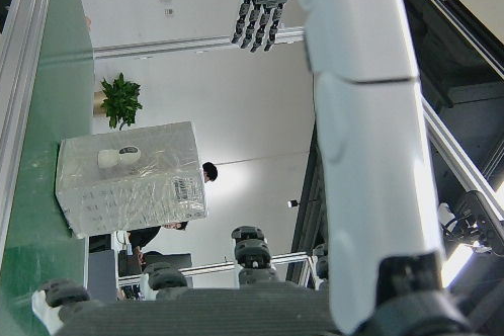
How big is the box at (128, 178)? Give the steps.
Actual size ≈ 19.5 cm
Edges: (56, 191), (201, 167)
Size in pixels = √((201 - 56)² + (191 - 167)²) = 147 px
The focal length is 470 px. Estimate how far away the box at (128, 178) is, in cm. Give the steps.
Distance = focal length × actual size / size in pixels = 470 × 19.5 / 147 = 62.3 cm
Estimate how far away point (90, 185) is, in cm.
62.2
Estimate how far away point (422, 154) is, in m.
0.20
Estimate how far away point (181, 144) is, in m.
0.68
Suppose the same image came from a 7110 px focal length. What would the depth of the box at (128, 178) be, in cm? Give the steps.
Distance = focal length × actual size / size in pixels = 7110 × 19.5 / 147 = 943.2 cm
